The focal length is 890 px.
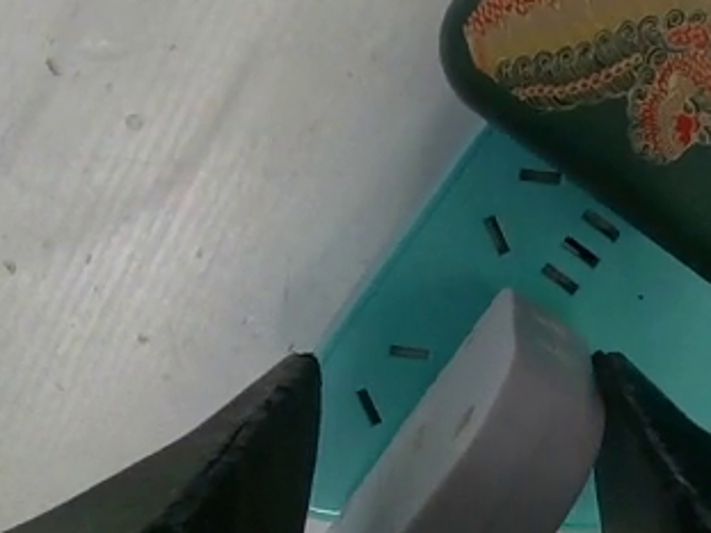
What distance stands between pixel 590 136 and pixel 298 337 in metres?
0.116

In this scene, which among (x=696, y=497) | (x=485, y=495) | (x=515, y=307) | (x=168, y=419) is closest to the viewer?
(x=696, y=497)

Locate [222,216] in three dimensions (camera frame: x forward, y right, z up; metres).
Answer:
(0.198, -0.028, 0.011)

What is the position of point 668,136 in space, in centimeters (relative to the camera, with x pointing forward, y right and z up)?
(9.9, 3.6, 1.5)

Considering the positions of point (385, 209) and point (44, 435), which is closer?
point (385, 209)

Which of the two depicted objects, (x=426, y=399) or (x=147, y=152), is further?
(x=147, y=152)

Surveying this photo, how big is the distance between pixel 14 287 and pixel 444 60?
133mm

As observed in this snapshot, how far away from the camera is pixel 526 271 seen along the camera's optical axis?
168 mm

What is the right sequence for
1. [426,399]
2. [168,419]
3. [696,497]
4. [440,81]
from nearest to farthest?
[696,497]
[426,399]
[440,81]
[168,419]

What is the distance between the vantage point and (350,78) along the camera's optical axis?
0.615 feet

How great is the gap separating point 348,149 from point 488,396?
8.5 cm

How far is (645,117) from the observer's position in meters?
0.099

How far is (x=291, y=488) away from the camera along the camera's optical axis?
4.90 inches

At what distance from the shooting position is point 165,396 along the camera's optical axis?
21.2cm

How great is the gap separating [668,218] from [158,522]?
0.208ft

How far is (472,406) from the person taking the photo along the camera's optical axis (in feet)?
0.416

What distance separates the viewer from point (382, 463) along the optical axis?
16.0 cm

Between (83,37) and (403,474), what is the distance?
11.1cm

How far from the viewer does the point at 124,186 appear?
0.647 feet

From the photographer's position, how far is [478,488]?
11.7 centimetres

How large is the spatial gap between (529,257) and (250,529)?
0.084m

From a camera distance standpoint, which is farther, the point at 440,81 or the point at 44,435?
the point at 44,435

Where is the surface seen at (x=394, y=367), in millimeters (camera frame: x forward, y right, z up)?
(176, 8, -19)
